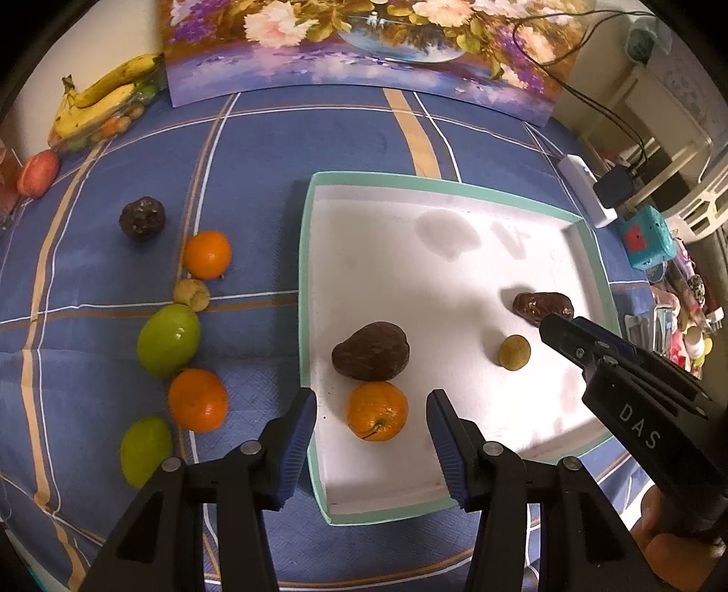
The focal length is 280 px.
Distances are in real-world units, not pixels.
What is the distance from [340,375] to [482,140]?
12.45 inches

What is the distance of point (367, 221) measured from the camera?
20.6 centimetres

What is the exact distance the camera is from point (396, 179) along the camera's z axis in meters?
0.19

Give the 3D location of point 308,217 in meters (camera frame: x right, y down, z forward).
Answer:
(-0.040, -0.068, 0.174)

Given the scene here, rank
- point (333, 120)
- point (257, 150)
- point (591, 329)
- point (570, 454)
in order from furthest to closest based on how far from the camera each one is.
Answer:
point (333, 120) → point (257, 150) → point (570, 454) → point (591, 329)

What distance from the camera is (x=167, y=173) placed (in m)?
0.19

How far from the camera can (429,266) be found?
0.20m

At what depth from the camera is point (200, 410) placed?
12.9 centimetres

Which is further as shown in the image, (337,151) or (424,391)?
(337,151)

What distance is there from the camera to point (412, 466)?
164 millimetres

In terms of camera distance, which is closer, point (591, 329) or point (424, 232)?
point (591, 329)

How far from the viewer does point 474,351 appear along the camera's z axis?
0.19 m

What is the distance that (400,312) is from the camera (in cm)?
19.1

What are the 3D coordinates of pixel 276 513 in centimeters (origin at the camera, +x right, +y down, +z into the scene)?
(-5.9, 12.5, 14.1)

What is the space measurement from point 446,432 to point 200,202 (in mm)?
239

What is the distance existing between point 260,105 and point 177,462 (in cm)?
34.3

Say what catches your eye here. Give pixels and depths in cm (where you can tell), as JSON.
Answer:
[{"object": "dark shiny fruit", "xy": [541, 304], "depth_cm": 19.0}, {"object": "small yellow-brown fruit", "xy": [513, 352], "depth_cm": 17.6}, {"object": "dark brown avocado", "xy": [370, 352], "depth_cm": 15.3}, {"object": "dark round fruit", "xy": [142, 217], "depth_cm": 15.4}, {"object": "small pale fruit", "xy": [191, 295], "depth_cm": 15.3}, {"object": "red fruit", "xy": [39, 173]}]

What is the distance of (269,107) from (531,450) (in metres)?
0.43
